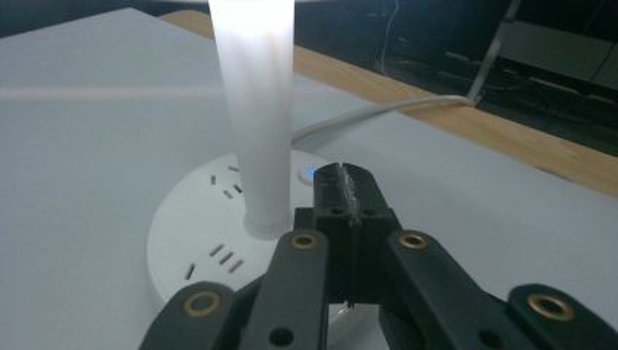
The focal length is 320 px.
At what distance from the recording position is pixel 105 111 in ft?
0.876

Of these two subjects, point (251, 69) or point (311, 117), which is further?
point (311, 117)

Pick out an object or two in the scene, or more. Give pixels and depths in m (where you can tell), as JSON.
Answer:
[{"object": "thin stem", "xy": [255, 110], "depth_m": 0.100}, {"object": "small blue-lit button", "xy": [309, 174]}]

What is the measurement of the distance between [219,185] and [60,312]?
9.4 cm

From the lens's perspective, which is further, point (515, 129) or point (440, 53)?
point (440, 53)

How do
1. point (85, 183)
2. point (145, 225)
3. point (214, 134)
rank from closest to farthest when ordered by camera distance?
point (145, 225), point (85, 183), point (214, 134)

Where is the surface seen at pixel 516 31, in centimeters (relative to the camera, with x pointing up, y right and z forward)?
(59.0, 85.7, 129.4)

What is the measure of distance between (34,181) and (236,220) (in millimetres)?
154

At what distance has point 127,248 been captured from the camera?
17.5 centimetres

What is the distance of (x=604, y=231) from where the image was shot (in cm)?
20.5

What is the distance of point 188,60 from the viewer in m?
0.343

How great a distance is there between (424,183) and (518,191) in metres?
0.068

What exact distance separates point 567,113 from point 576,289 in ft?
6.168

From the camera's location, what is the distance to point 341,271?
7.5cm

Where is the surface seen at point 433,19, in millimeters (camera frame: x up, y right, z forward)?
(724, 584, 1471)

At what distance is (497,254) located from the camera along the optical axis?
187mm

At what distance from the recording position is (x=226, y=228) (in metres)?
0.153

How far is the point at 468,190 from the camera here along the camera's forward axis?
0.736ft
